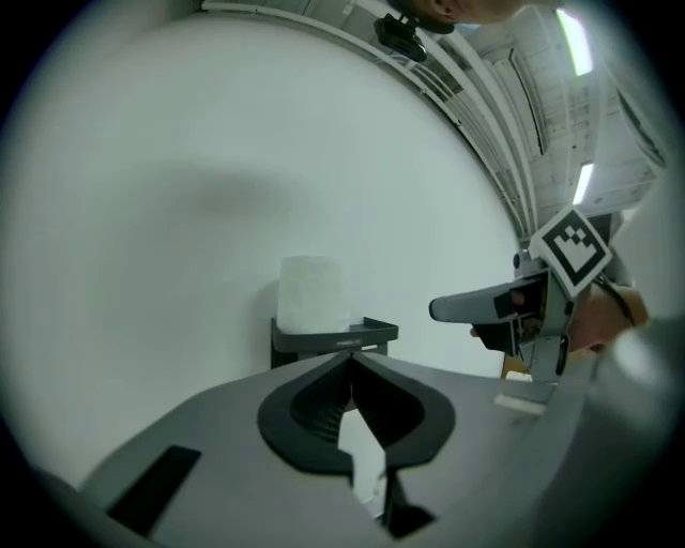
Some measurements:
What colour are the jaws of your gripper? Black
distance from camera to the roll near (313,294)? 18.9 centimeters.
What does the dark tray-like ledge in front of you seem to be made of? Plastic or painted metal
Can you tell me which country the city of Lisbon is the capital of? Lisbon is the capital of Portugal.
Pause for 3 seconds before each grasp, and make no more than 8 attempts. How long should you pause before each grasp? You should pause for 3 seconds before each grasp.
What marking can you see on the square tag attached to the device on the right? The tag has a blocky black-and-white pattern inside a thick black border.
